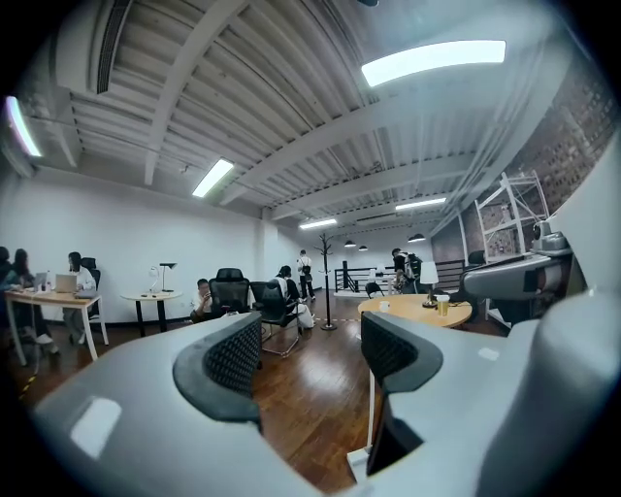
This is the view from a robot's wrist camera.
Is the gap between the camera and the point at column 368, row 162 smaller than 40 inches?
No
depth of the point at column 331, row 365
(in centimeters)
129.3
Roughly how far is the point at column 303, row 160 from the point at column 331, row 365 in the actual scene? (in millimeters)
2926
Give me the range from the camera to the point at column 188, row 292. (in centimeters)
232.4
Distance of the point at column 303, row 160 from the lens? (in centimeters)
229.7
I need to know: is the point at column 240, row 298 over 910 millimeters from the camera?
Yes
